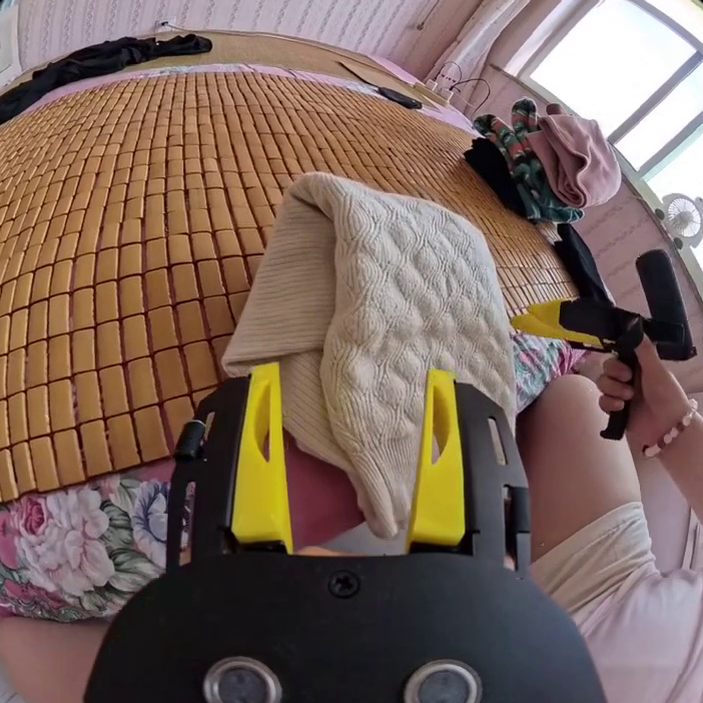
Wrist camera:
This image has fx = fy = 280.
depth from camera for the point at <560, 163>
=> 51.4 cm.
which of the point at <468, 597> and the point at <199, 147> does the camera see from farther away
=> The point at <199, 147>.
the camera and the point at <155, 238> more than 10 cm apart? Yes or no?
=> Yes.
From this vantage point, how far off is the point at <138, 172>?
=> 28.0 cm.
what is distance of the point at <587, 504> to the camera
=> 23.6 cm.
